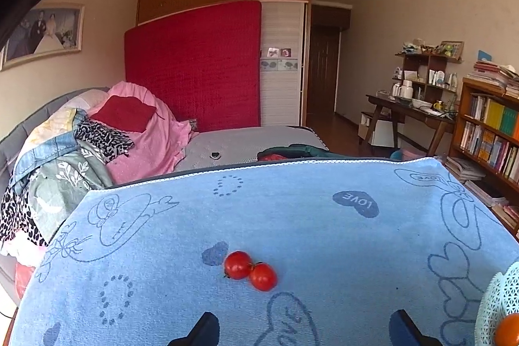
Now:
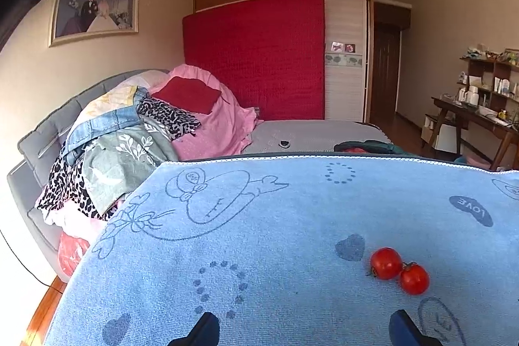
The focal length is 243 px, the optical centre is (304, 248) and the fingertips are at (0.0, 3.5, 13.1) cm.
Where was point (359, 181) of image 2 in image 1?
[244, 190]
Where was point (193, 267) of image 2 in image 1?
[100, 281]
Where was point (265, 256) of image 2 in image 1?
[147, 267]
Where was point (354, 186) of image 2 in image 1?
[237, 196]
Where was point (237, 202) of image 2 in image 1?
[135, 224]
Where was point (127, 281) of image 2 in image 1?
[58, 297]
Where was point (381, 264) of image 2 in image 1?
[230, 266]
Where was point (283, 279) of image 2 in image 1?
[157, 285]
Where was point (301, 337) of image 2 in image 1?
[165, 330]
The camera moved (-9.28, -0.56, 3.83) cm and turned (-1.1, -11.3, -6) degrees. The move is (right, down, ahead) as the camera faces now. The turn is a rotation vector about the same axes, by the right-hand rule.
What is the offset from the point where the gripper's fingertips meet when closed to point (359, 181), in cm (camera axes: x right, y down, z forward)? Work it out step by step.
Match in image 1: (244, 190)
Lens distortion: too large to triangulate
Depth by eye ≈ 33.9 cm
Right of the camera ≈ 8.1 cm
Down from the camera ≈ -9.8 cm
Offset = (right, down, depth) − fingertips = (8.1, -9.8, 33.9) − (0.0, 3.5, 13.1) = (8.1, -13.3, 20.8) cm
Is that point where the fingertips would close? no
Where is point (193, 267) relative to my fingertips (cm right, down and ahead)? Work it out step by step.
Match in image 1: (100, 281)
Lens distortion: too large to triangulate
Depth by eye ≈ 21.5 cm
Right of the camera ≈ -10.7 cm
Down from the camera ≈ 1.8 cm
Offset = (right, down, depth) − fingertips = (-10.7, 1.8, 21.5) − (0.0, 3.5, 13.1) = (-10.7, -1.7, 8.4) cm
Is that point where the fingertips would close? no
